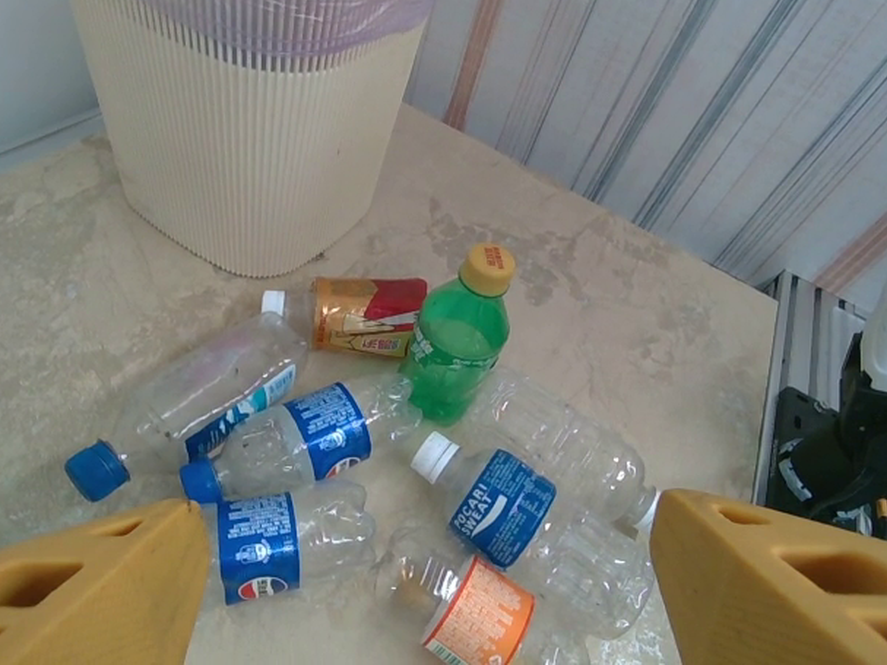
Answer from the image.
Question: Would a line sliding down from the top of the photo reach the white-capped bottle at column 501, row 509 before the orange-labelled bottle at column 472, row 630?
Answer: yes

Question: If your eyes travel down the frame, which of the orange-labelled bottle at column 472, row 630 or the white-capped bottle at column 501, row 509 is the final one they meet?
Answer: the orange-labelled bottle

